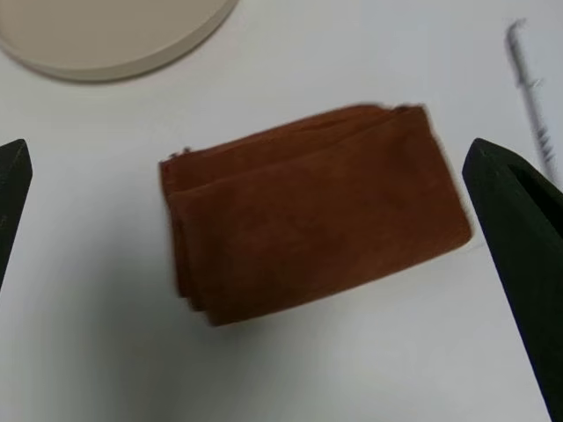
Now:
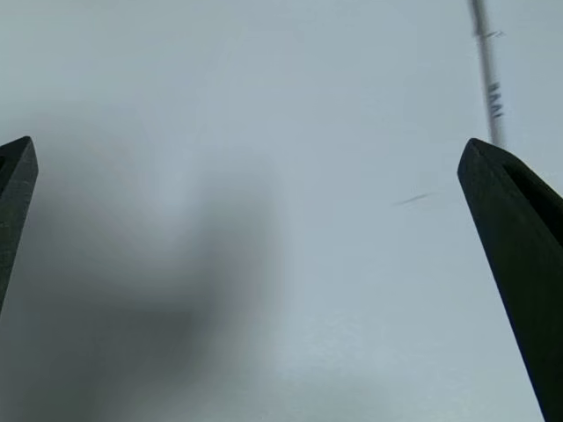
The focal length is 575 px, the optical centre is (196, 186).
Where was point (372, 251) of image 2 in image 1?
[439, 308]
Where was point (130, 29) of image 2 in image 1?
[207, 142]
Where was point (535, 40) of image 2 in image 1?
out of view
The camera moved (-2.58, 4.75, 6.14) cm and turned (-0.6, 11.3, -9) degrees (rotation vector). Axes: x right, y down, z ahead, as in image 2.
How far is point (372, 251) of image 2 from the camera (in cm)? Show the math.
In image 1: (439, 308)
Lens distortion: small
Corrected for the turn = (439, 308) rotated by (0.6, -11.3, 9) degrees = (294, 321)
Parallax in x = 294 - 372 = -78 px
Pixels from centre = 294 - 196 = 98 px
Depth = (focal length · move right - pixels from centre · move ahead) / parallax = (575 · (-2.58) - 98 · 6.14) / (-78) = (-1483.5 - 601.72) / (-78) = -2085.22 / (-78) = 26.7 cm
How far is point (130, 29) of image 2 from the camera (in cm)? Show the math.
In image 1: (207, 142)
Lens distortion: small
Corrected for the turn = (207, 142) rotated by (0.6, -11.3, 9) degrees = (100, 129)
Parallax in y = 129 - 29 = 100 px
Pixels from centre = 129 - 186 = -57 px
Depth = (focal length · move down - pixels from centre · move ahead) / parallax = (575 · 4.75 - (-57) · 6.14) / 100 = (2731.25 - (-349.98)) / 100 = 3081.23 / 100 = 30.8 cm
